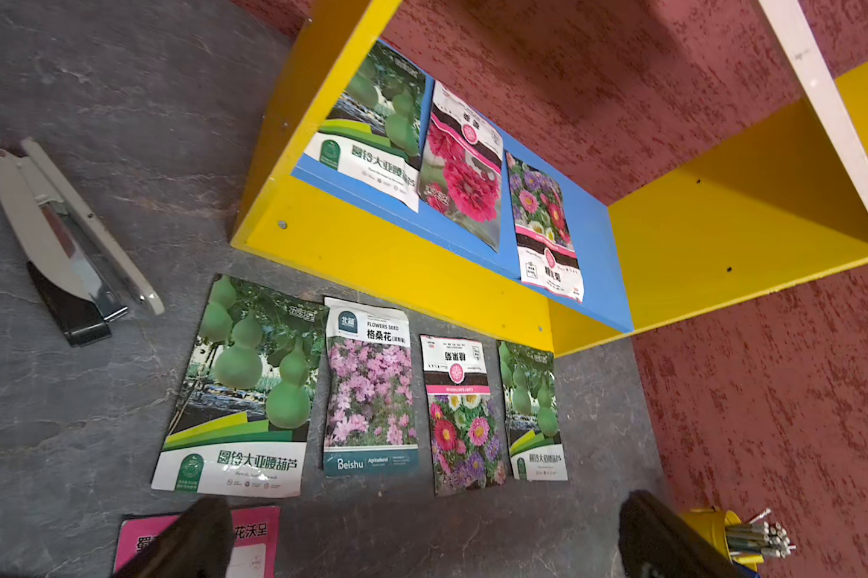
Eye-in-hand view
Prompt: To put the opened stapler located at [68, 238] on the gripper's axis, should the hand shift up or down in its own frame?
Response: down

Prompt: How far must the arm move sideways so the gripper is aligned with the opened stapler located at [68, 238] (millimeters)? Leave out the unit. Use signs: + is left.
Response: 265

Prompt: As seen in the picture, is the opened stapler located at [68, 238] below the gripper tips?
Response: no

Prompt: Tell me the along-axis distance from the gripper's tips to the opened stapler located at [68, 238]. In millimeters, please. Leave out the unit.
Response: 222

